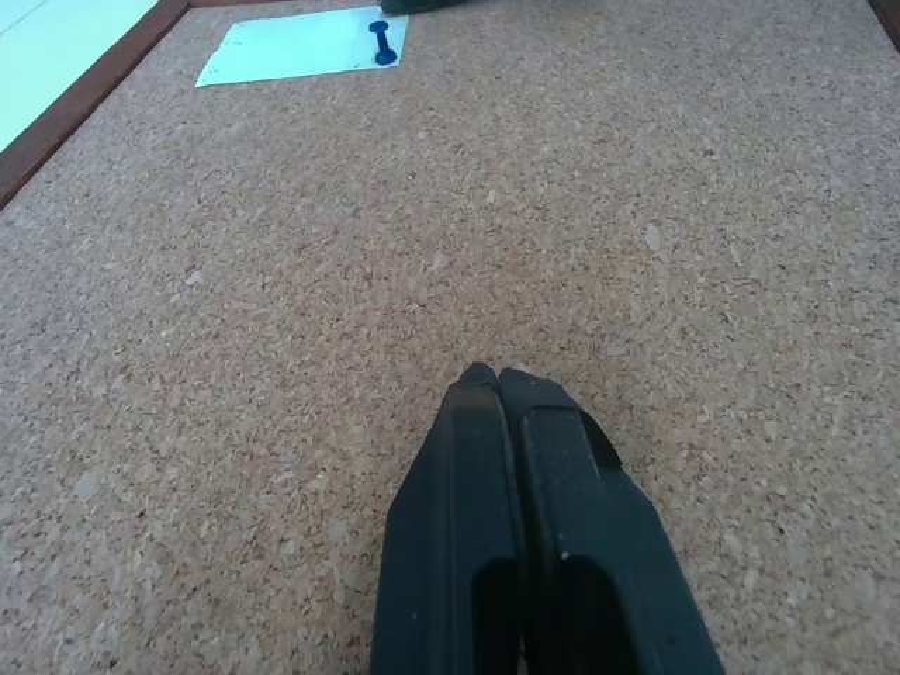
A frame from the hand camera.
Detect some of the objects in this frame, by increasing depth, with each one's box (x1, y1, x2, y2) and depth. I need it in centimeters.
- blue push pin: [368, 21, 397, 66]; 19.0 cm
- white paper: [197, 6, 409, 87]; 20.3 cm

